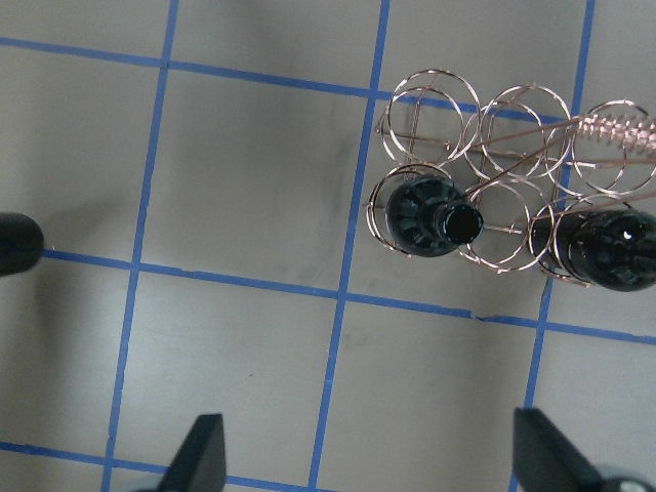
- Could you tell me how far to the left or right the bottle at column 607, row 248 is from the fingers (centimetres)? No need to be exact. Write numbers in words.
- right: twenty-two centimetres
- How far in front of the end effector tip, along its axis, is the bottle at column 607, row 248 (centimetres)? No need to be exact. Write numbers in words.
- twenty-four centimetres
- Where is the bottle at column 607, row 248 vertically relative to where my hand is pointing, in the wrist camera image (centimetres)? No need to be exact. Write numbers in words.
- up: three centimetres
